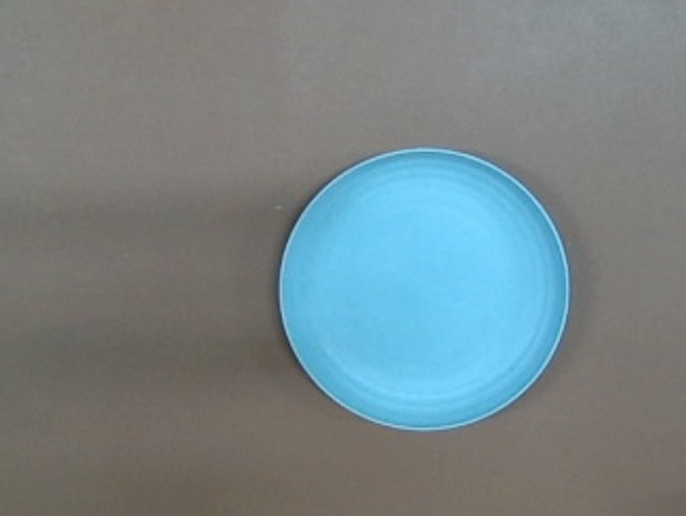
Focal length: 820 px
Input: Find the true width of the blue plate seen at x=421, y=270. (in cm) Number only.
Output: 19.9
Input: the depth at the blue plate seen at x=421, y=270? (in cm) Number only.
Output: 57.4
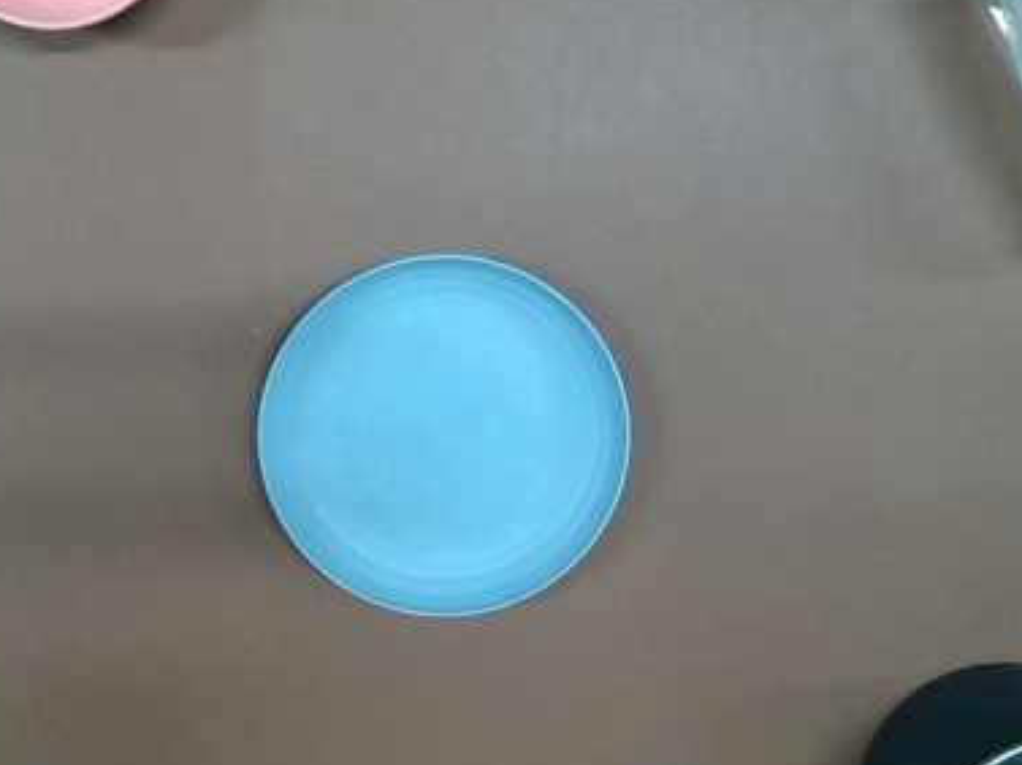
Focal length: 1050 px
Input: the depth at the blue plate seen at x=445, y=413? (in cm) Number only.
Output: 57.5
